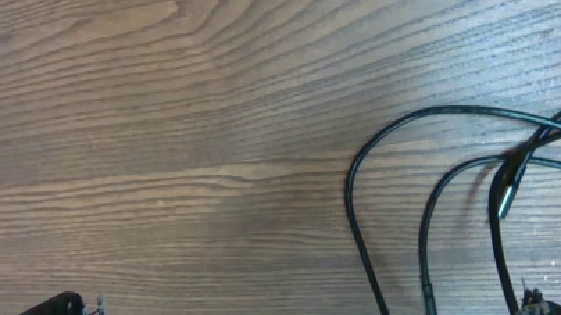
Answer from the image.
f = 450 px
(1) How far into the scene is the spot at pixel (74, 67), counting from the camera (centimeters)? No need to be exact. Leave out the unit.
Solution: 36
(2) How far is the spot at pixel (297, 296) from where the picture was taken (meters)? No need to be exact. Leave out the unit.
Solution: 0.32
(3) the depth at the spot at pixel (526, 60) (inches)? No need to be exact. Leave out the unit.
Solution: 10
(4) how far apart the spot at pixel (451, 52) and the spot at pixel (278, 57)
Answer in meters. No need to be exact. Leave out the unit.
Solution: 0.11
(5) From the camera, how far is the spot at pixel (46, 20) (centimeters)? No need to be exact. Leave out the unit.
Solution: 36
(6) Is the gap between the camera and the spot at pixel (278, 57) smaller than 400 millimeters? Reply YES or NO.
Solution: YES
